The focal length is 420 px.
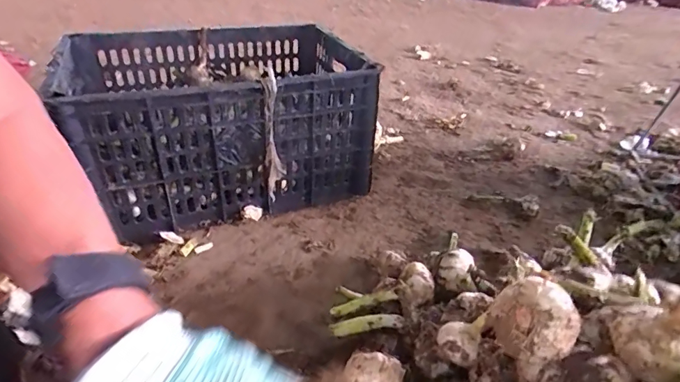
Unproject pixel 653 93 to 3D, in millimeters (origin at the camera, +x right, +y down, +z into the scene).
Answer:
(951, -297, 1259)

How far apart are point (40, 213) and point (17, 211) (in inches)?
0.41

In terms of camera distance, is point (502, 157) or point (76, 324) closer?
point (76, 324)

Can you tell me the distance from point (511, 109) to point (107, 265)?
1100 millimetres

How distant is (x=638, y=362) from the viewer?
0.248m

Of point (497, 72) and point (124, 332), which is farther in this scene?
point (497, 72)

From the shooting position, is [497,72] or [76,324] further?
[497,72]

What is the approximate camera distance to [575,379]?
26.2 centimetres

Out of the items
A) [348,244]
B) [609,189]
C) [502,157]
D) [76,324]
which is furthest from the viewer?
[502,157]

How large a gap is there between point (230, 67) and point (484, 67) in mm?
968

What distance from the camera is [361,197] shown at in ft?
2.392

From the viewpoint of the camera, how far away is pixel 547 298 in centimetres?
25.8

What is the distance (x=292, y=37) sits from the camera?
803 mm

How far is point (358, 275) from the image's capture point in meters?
0.577

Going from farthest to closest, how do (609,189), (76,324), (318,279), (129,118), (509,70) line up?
(509,70), (609,189), (318,279), (129,118), (76,324)

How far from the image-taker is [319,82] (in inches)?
22.49

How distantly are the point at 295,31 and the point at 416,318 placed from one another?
592 millimetres

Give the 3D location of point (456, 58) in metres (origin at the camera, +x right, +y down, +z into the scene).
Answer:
(0.426, -0.487, 1.525)

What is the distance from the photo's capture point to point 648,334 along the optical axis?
0.810 ft

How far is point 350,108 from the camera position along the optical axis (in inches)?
25.30

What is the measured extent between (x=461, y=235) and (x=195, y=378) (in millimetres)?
529

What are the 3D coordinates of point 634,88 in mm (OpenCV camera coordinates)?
(888, -310, 1253)

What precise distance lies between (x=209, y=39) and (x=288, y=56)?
0.496ft
